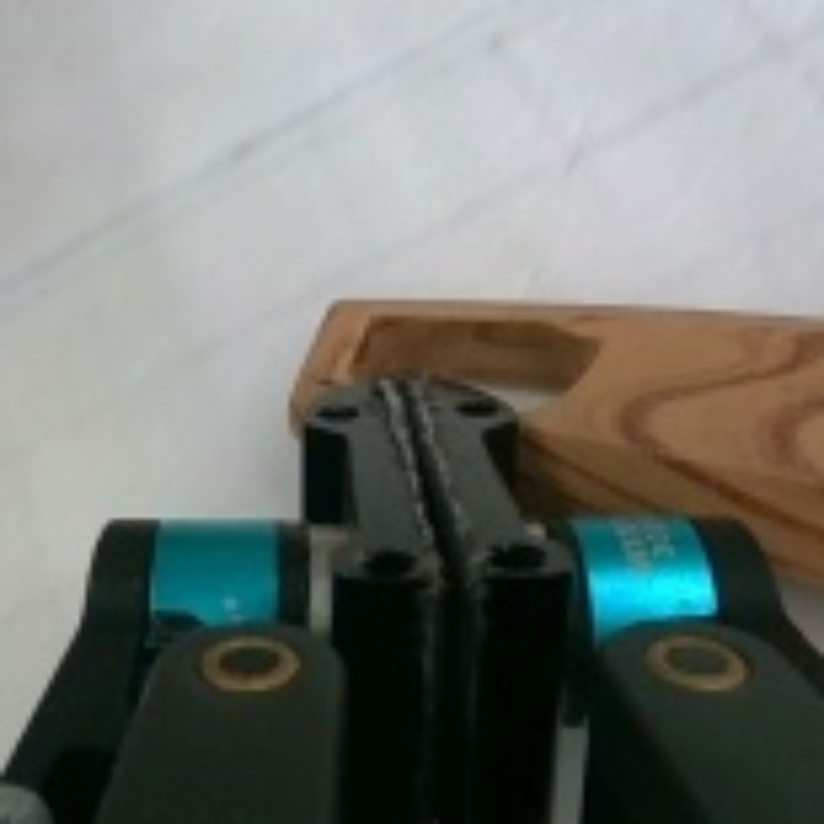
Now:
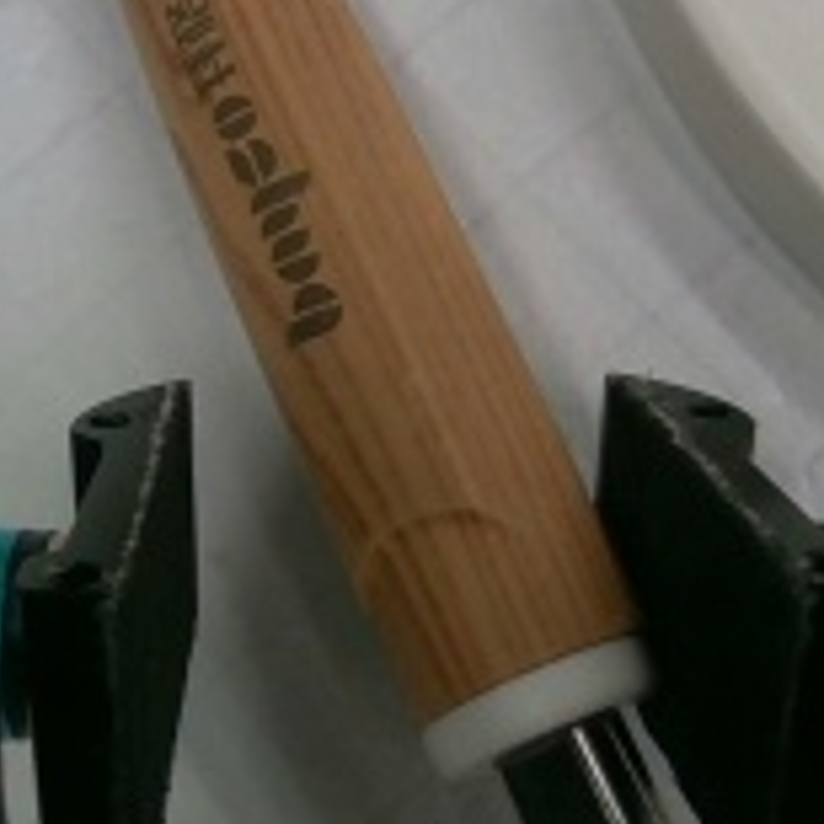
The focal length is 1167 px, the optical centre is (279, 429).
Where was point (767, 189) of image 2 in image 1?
out of view
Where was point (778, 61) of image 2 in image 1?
out of view
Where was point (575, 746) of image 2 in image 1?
moved
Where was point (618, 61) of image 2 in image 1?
out of view
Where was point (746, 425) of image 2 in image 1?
on the gripper
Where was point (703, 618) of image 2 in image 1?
on the gripper
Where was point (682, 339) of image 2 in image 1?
out of view
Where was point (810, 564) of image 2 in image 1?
on the gripper
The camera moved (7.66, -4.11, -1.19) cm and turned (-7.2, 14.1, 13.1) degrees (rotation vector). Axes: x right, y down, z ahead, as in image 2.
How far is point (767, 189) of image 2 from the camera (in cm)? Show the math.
In image 1: out of view, so can't triangulate
Depth ~ 10.9 cm
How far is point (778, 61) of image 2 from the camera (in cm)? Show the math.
In image 1: out of view, so can't triangulate
Depth ~ 10.4 cm
